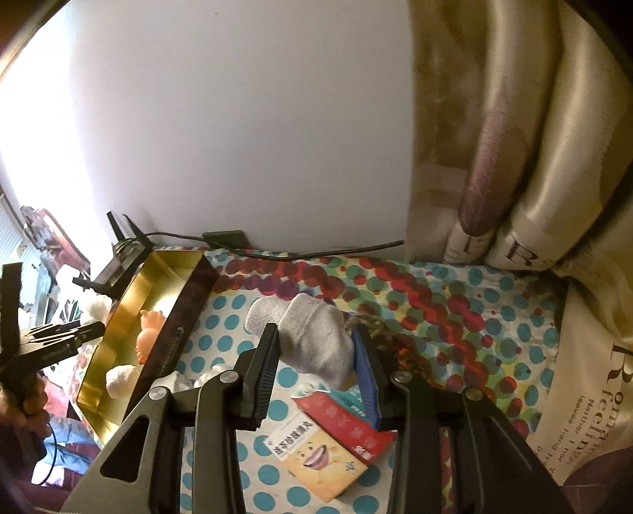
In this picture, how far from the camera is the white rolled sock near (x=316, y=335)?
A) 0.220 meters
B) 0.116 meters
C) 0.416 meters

B

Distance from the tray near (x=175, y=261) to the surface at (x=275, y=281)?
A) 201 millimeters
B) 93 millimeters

A

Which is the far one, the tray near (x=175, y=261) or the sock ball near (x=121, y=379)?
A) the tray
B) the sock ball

A

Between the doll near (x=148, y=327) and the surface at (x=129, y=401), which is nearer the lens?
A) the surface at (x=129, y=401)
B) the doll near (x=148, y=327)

A

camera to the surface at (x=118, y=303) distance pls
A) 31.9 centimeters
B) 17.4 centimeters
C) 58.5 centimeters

A

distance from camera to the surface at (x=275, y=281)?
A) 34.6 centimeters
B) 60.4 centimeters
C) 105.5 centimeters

A

